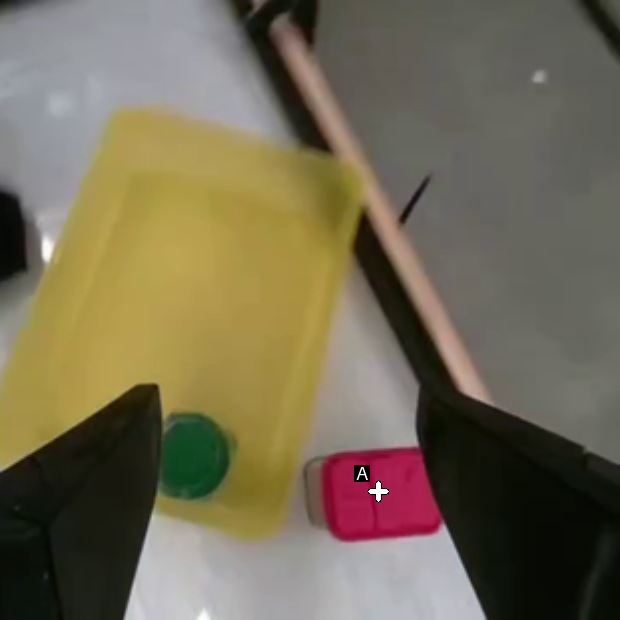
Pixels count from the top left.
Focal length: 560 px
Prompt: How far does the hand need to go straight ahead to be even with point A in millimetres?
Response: 157 mm

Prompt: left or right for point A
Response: right

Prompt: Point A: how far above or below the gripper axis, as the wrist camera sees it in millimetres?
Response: 145 mm down

